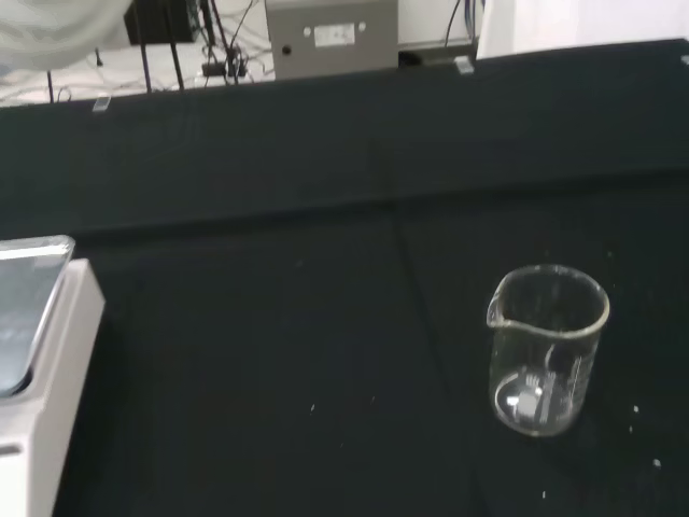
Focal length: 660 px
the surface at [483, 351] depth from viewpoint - 51.3 centimetres
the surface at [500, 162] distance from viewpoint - 73.2 centimetres
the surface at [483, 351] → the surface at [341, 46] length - 203.1 centimetres
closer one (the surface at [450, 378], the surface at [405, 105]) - the surface at [450, 378]
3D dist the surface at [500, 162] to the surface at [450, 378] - 32.4 centimetres
